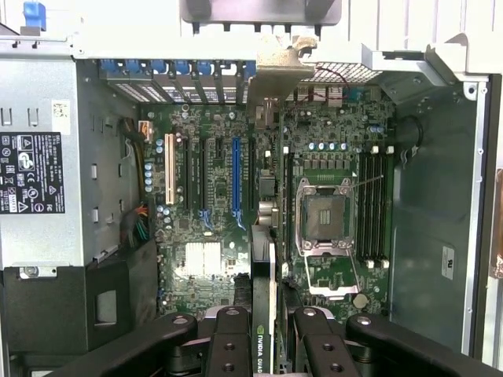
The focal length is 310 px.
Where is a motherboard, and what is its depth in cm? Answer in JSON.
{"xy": [310, 178], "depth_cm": 39.8}
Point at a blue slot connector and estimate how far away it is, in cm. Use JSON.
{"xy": [236, 141], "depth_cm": 39.0}
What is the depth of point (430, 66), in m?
0.262
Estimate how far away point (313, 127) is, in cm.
39.4
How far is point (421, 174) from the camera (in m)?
0.347
